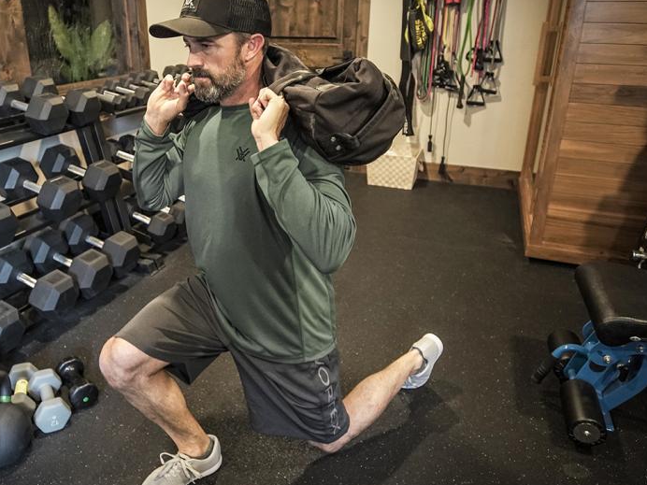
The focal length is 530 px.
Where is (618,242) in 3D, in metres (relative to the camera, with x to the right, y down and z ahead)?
(1.46, 0.00, 2.76)

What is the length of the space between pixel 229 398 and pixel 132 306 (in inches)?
32.5

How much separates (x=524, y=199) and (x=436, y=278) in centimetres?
121

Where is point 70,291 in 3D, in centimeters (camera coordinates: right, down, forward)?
(-102, 20, 209)

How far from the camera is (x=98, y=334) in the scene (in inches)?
87.4

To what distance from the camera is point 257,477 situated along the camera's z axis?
1563 millimetres

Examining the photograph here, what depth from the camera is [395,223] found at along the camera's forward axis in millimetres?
3510

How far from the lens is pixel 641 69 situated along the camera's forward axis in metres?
2.40

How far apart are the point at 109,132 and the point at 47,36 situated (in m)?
0.61

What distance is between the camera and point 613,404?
71.8 inches

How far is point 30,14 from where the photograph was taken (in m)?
2.60

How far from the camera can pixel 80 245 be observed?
2404 millimetres

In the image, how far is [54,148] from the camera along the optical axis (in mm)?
2417

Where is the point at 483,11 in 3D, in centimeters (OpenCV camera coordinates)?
(112, -163, 382)

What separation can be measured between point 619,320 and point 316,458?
38.6 inches

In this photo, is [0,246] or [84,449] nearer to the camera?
[84,449]

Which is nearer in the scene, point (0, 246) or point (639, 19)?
point (0, 246)

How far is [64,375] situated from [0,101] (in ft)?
3.95

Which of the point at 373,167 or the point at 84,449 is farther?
the point at 373,167

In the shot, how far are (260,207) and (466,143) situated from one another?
330cm

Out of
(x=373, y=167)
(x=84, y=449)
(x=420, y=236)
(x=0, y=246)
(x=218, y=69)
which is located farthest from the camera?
(x=373, y=167)

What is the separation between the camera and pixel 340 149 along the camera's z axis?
1.18m

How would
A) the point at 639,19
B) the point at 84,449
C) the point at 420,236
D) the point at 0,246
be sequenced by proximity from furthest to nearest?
the point at 420,236
the point at 639,19
the point at 0,246
the point at 84,449
